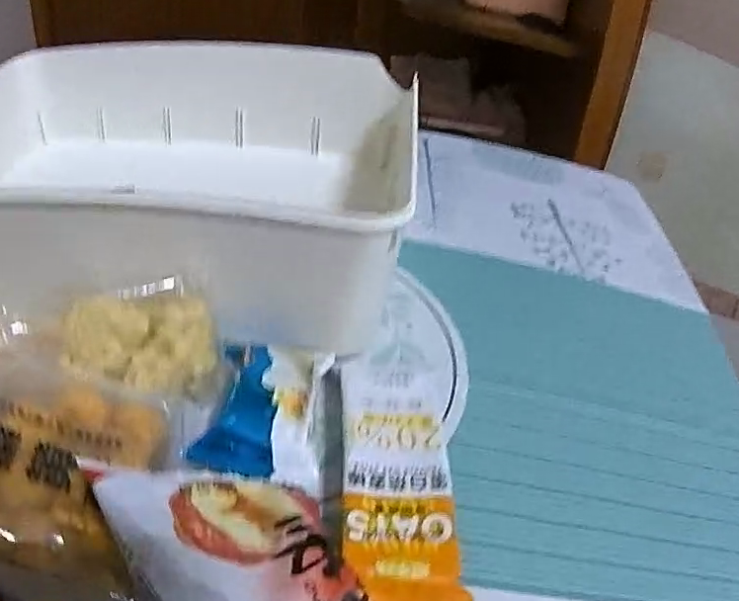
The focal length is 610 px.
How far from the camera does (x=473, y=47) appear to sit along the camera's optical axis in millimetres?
1375

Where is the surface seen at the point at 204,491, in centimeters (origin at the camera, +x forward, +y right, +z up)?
(16.2, -4.7, -5.4)

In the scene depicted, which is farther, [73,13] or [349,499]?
[73,13]

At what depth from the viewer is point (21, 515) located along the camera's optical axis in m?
0.155

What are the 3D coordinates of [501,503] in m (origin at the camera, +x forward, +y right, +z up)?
(0.240, 0.058, -0.082)

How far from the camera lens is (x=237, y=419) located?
0.739ft

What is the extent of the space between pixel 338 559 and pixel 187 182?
32.8cm

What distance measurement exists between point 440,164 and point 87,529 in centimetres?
40.0

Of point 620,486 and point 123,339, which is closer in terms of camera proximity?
point 123,339

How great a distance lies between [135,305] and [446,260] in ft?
0.672

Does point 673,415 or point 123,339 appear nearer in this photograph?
point 123,339

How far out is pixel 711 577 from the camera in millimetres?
226

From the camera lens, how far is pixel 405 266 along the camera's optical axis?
363mm

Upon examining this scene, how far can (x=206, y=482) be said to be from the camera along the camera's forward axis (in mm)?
166

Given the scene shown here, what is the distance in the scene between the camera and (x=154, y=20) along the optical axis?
1394 mm

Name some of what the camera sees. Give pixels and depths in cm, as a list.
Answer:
- white plastic bin (142, 209): 23.3 cm

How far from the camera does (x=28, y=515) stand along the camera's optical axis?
15.6 cm

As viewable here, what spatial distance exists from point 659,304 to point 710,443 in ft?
0.387
